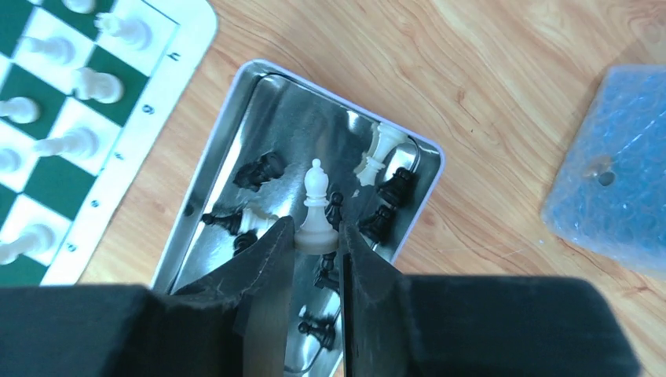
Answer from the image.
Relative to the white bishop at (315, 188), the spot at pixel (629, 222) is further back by 2.9 centimeters.
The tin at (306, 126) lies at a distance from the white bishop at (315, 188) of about 8.4 centimeters.
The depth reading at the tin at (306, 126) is 21.5 centimeters.
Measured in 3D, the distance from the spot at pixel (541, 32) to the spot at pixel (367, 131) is 12.6 centimeters.
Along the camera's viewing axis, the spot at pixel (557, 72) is 21.6 centimeters out.
